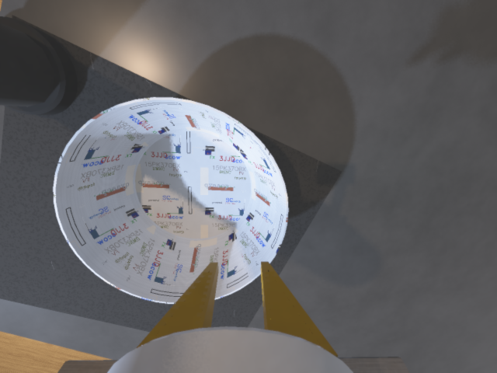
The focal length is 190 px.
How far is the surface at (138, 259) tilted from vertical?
18 deg
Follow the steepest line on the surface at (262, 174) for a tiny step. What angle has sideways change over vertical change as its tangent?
20 deg
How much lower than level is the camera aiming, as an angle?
71 deg
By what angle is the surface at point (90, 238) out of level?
74 deg
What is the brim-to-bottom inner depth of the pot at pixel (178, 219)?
3.4 inches
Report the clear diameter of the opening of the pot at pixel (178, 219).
8.5 inches
